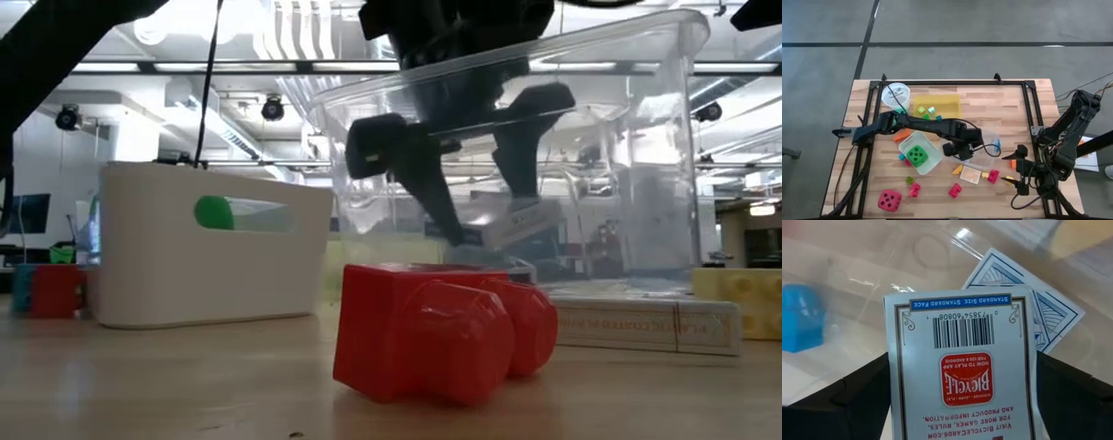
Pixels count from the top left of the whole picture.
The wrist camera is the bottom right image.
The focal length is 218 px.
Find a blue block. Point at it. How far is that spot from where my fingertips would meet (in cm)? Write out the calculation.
Where the fingertips would meet: pixel (959, 359), depth ≈ 11.0 cm
Blue block: pixel (795, 326), depth ≈ 18.3 cm
Forward = object depth − fingertip depth = 18.3 − 11.0 = 7.3 cm
Right of the fingertips ≈ -13.2 cm
Down from the fingertips ≈ -1.5 cm
Straight-line distance = √(forward² + right² + down²) = √(7.3² + (-13.2)² + (-1.5)²) = 15.2 cm
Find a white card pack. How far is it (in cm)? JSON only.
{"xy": [961, 374], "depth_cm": 8.8}
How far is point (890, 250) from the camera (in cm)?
17.5
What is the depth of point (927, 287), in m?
0.171
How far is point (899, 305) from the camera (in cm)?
9.0
